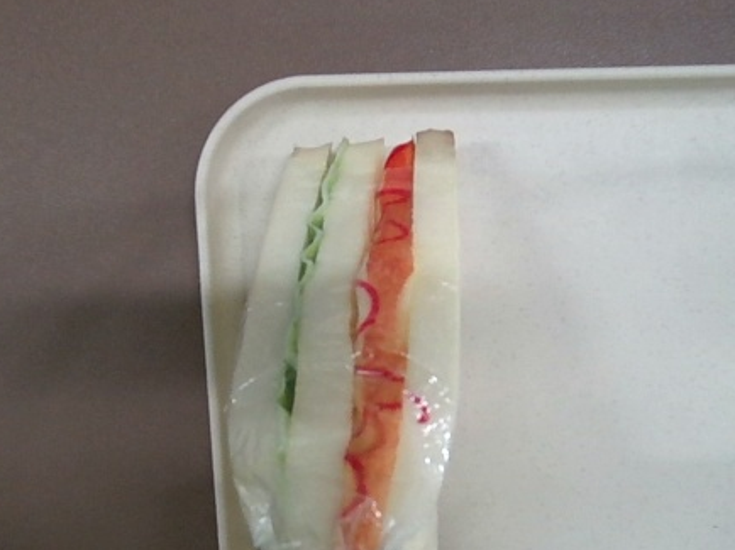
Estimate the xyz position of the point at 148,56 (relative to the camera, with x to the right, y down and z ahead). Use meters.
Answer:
(-0.067, -0.067, 0.209)

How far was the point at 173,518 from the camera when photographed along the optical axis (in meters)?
0.220

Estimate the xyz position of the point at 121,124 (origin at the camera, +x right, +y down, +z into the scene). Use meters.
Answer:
(-0.077, -0.047, 0.211)

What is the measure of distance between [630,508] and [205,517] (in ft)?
0.466

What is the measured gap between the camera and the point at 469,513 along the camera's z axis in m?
0.210

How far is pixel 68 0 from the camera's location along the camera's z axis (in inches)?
8.23

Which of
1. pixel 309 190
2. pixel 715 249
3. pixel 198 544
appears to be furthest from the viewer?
pixel 198 544

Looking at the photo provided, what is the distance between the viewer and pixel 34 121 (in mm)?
213

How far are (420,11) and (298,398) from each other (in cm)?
12.8

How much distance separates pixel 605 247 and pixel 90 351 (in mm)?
169

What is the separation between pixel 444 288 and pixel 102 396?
0.132 meters

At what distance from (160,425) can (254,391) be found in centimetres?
9.6

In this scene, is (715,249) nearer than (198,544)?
Yes

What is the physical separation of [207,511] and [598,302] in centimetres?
14.7

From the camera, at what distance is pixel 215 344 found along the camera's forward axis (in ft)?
0.681

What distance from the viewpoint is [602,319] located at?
203 millimetres

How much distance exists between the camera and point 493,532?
0.688 ft

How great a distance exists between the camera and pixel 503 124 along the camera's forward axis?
20.0 cm

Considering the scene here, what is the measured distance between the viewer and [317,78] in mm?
199

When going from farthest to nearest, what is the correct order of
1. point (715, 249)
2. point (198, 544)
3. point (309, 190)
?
1. point (198, 544)
2. point (715, 249)
3. point (309, 190)

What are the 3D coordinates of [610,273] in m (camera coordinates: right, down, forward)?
(0.076, 0.000, 0.202)

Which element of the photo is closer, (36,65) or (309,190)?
(309,190)
